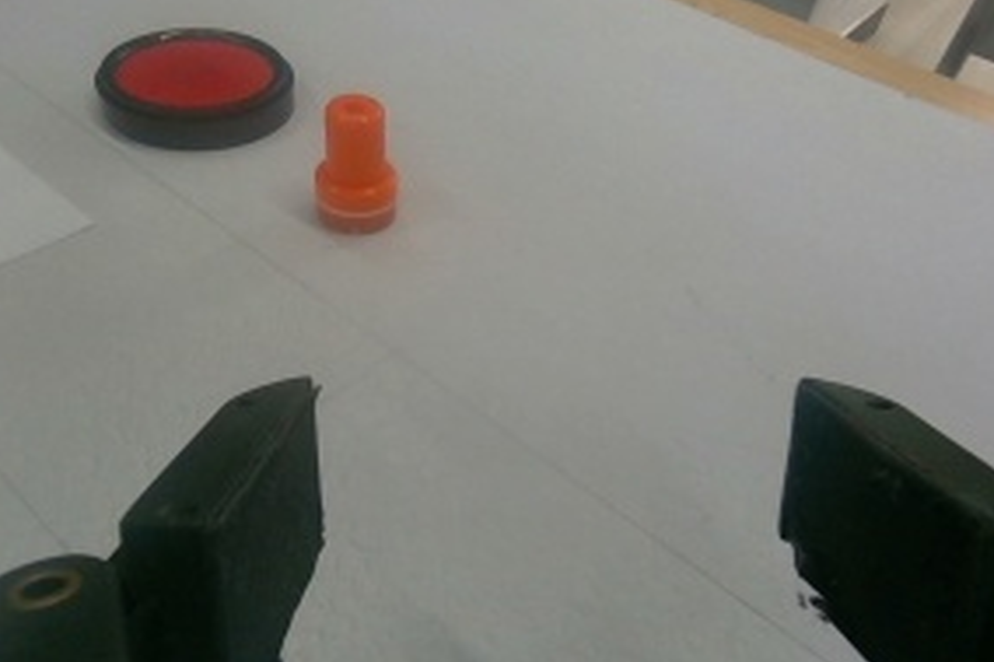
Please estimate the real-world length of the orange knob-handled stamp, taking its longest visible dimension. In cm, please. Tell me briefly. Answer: Looks like 4.0 cm.
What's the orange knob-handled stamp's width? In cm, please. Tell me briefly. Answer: About 2.1 cm.
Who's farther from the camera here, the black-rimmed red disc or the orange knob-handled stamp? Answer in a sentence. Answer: The black-rimmed red disc is farther.
